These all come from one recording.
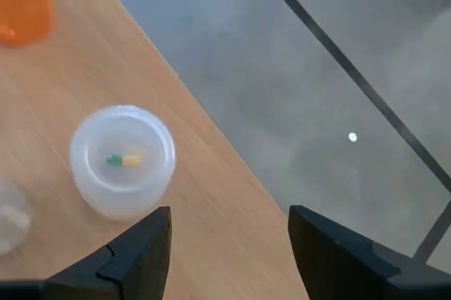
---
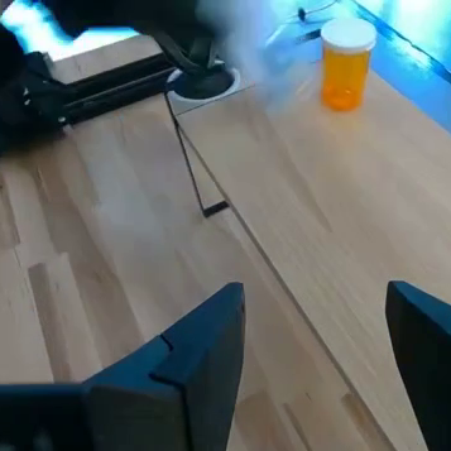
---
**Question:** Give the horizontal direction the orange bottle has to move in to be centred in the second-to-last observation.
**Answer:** right

